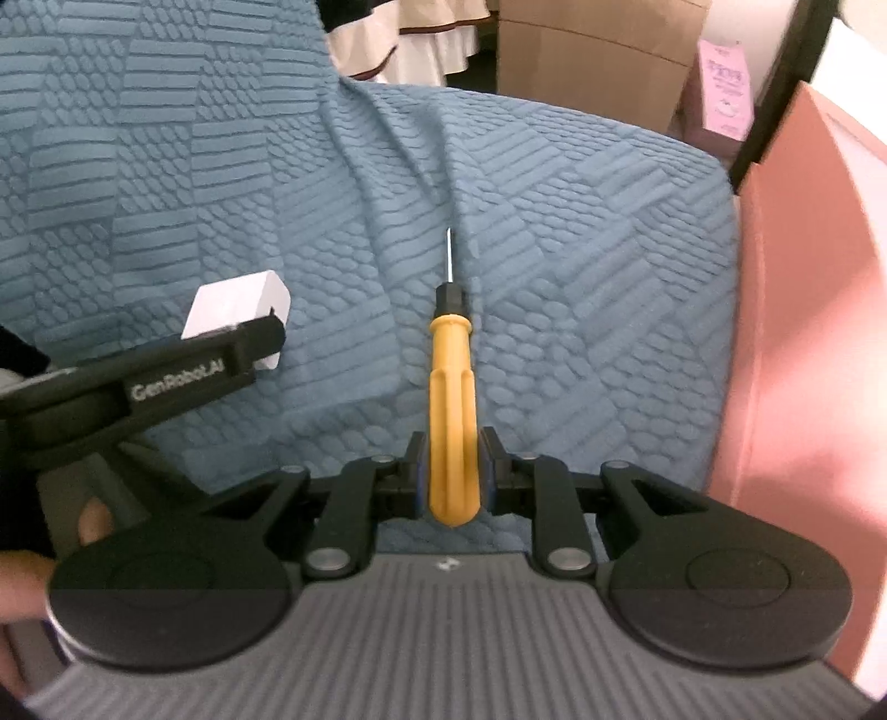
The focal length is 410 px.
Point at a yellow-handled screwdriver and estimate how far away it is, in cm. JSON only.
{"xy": [454, 486], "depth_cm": 13.5}
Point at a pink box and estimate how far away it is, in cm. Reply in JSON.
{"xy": [719, 103], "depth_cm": 73.8}
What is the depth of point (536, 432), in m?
0.19
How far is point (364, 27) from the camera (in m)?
0.36
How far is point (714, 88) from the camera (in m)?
0.73
